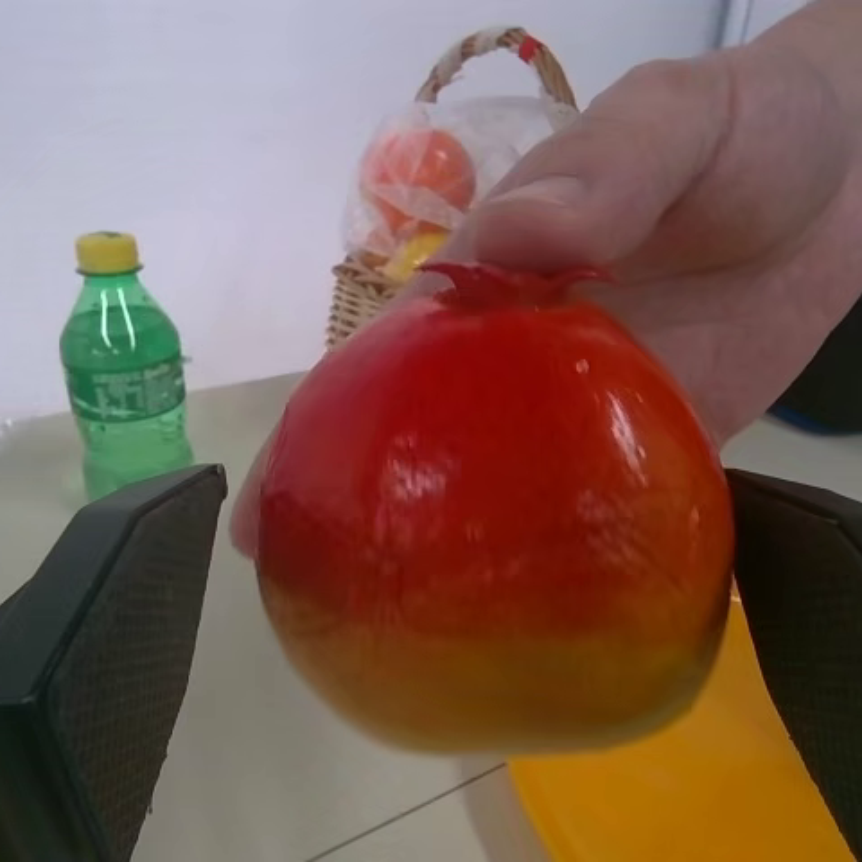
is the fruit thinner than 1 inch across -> no
